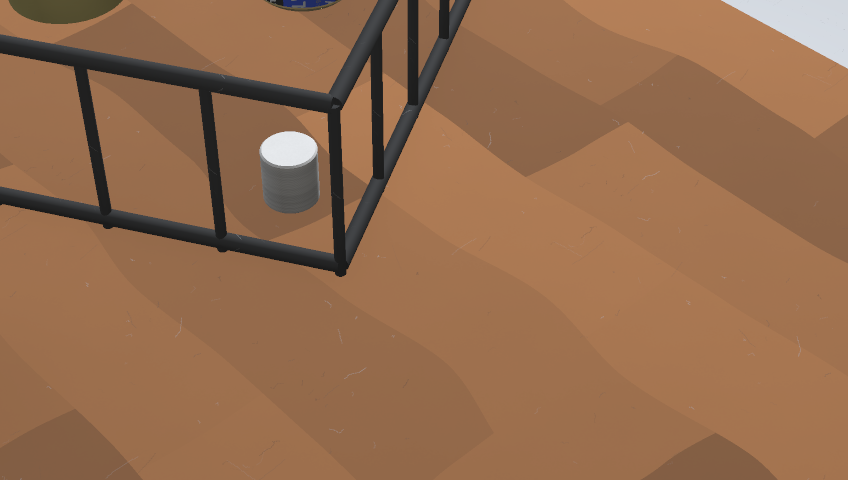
Estimate the camera's range to the cylinder at (290,172).
63 cm
What depth does the camera see the spot at pixel (142,221) at?
63 cm
the depth at the spot at pixel (287,259)?
62 cm
